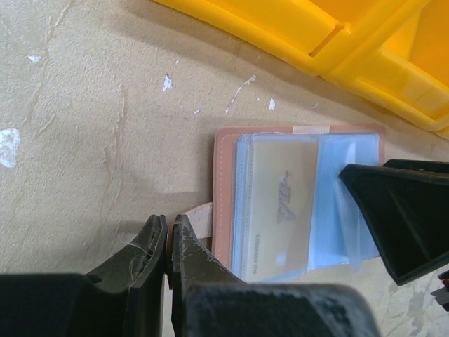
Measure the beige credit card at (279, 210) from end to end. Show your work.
Actual size ≈ 8.6 cm
Edge pixels: (276, 276), (283, 141)
Size in pixels = sqrt((283 - 276)^2 + (276 - 141)^2) = 135 px
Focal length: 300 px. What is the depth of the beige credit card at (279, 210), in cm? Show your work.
Distance = focal length * actual size / size in pixels = 300 * 8.6 / 135 = 19.1 cm
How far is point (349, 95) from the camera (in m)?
0.218
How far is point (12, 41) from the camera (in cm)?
13.0
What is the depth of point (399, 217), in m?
0.173
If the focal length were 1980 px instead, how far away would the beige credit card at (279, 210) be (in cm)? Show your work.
Distance = focal length * actual size / size in pixels = 1980 * 8.6 / 135 = 126.1 cm
